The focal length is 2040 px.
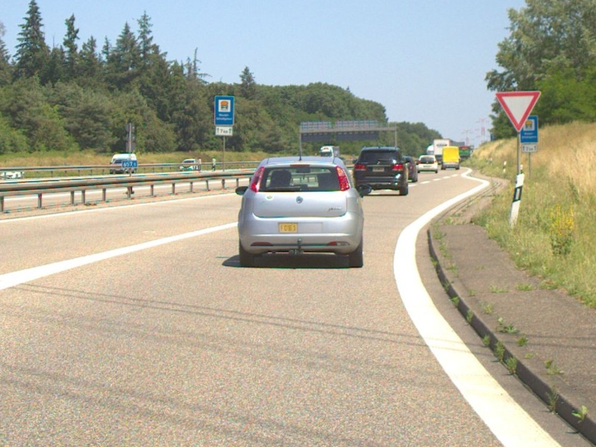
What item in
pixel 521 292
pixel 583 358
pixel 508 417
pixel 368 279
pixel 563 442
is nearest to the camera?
pixel 563 442

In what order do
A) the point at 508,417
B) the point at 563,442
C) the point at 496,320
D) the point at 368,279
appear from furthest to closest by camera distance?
the point at 368,279 > the point at 496,320 > the point at 508,417 > the point at 563,442

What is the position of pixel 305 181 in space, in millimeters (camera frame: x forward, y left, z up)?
(26171, -101, 534)

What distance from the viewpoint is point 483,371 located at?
48.3 feet

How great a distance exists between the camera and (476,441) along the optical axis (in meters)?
11.2

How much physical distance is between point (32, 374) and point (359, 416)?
2958 millimetres

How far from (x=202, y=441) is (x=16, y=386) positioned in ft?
8.56

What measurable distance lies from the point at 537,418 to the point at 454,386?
64.2 inches

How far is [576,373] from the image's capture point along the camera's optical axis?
43.8 feet

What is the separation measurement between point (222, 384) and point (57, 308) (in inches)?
261

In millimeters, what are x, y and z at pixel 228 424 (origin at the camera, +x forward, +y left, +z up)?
(11580, 391, -1131)

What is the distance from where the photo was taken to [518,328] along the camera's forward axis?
1669 centimetres

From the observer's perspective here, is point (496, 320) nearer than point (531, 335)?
No

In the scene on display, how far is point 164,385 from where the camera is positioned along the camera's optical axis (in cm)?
1344

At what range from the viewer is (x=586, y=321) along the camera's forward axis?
1697 cm

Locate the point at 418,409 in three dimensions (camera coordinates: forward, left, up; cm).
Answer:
(1257, -73, -113)

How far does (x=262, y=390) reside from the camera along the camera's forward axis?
43.0 feet

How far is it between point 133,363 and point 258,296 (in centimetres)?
693

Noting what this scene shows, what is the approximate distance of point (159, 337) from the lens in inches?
665

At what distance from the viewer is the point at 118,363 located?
1480 centimetres

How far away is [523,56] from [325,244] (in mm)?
28012

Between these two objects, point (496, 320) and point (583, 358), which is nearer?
point (583, 358)

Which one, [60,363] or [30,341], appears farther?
[30,341]
